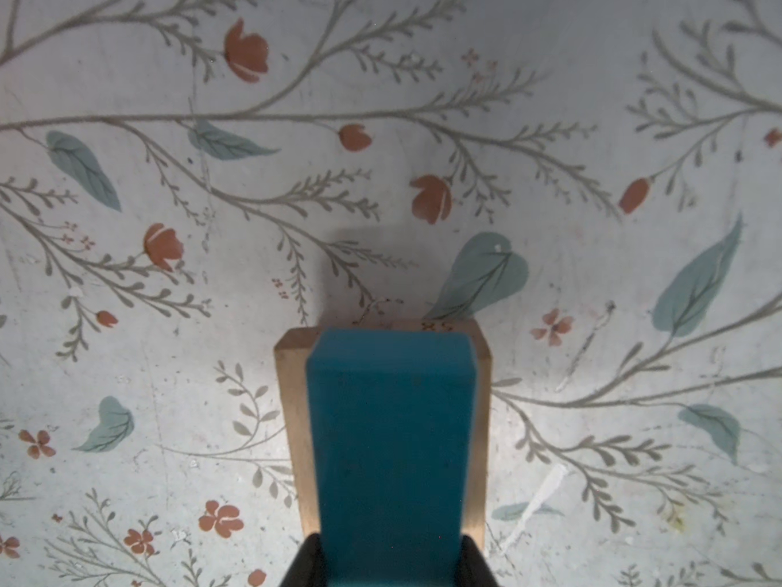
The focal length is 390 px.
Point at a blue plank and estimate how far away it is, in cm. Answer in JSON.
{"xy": [390, 383], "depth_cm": 6.8}
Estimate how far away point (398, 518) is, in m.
0.079
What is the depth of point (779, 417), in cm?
11.9
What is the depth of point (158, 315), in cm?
11.9
